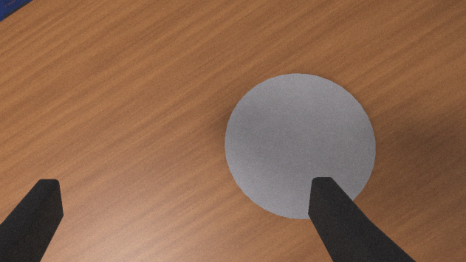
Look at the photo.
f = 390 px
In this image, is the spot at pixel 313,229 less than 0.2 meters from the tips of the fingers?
Yep

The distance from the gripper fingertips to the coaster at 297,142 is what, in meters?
roughly 0.13 meters

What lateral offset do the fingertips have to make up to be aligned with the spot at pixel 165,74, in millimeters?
About 13 millimeters left.

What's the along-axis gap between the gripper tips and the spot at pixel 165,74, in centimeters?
15 centimeters forward.

